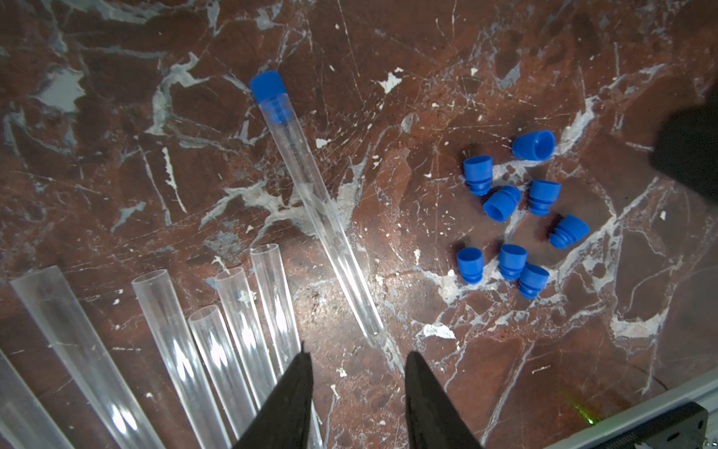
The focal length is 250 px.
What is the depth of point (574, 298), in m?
0.201
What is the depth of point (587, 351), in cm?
21.6
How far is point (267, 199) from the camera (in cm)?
14.1
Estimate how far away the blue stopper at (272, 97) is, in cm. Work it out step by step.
Real size: about 1.4 cm
Opposite edges: (259, 104), (286, 91)
Size in pixels = sqrt((286 - 259)^2 + (104 - 91)^2) = 30 px
Distance = focal length * real size / size in pixels = 250 * 1.4 / 30 = 11.7 cm
